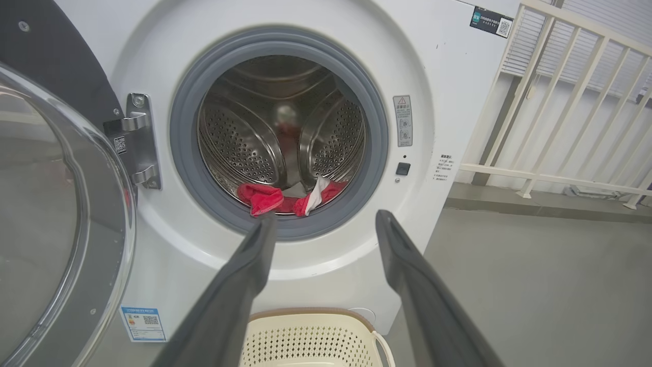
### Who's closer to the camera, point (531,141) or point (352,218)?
Point (352,218).

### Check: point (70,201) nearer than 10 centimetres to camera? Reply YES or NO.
NO.

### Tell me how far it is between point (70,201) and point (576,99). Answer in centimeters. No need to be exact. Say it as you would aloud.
Two hundred eight centimetres.

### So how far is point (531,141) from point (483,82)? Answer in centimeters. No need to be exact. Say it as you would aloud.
One hundred fifty-five centimetres.

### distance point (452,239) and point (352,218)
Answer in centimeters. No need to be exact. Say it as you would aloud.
Ninety-two centimetres.

